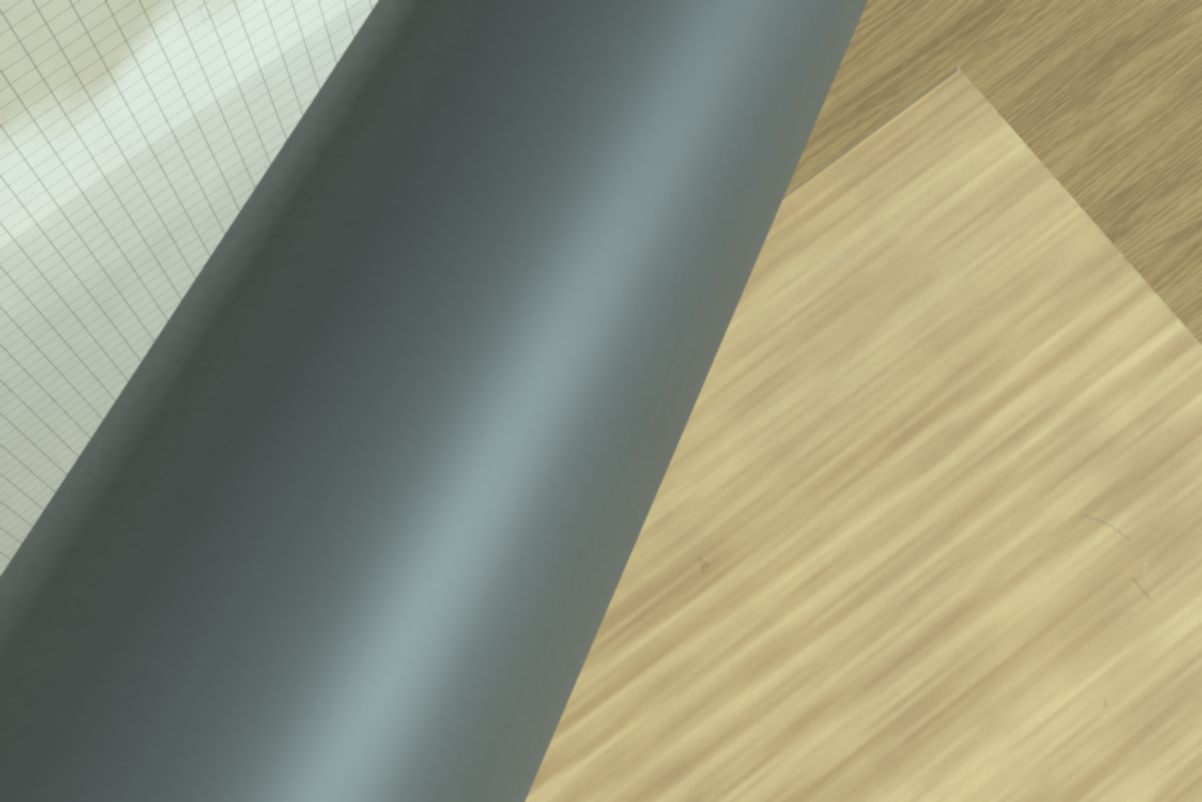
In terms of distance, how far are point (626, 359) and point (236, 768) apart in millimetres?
61

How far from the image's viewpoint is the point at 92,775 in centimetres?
16.3

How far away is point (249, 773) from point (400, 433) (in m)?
0.035

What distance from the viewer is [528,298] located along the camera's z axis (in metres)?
0.200

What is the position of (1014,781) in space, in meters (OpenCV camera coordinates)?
(0.122, 0.112, 0.625)

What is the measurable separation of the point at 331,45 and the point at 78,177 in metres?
0.118

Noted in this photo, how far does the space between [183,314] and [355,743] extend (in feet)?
0.177

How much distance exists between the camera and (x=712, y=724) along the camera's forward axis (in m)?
0.629

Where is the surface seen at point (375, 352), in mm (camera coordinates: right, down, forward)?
(-20, -4, 192)

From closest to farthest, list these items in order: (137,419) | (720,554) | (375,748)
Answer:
(375,748)
(137,419)
(720,554)

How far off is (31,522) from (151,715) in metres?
0.953

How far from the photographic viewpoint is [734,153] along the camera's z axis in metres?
0.228

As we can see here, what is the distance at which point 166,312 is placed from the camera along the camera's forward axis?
3.190ft

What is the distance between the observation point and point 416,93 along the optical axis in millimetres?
215

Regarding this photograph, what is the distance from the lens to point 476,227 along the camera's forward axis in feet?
0.663

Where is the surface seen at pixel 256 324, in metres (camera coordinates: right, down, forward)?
(-0.032, -0.007, 0.195)

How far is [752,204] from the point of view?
0.232m

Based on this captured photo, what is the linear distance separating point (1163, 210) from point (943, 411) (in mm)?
862

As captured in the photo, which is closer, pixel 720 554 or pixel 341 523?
pixel 341 523

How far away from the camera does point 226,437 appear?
0.185 m

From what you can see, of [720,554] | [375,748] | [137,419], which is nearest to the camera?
[375,748]

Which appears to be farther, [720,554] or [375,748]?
[720,554]
